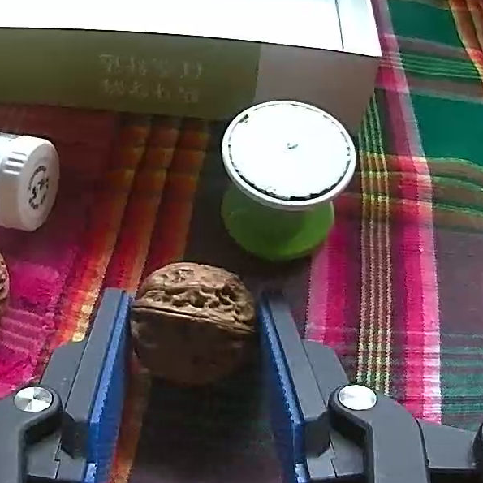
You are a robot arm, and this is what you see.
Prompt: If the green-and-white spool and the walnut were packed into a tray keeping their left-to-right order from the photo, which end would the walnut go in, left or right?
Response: left

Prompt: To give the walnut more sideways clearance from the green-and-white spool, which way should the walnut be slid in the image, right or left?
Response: left

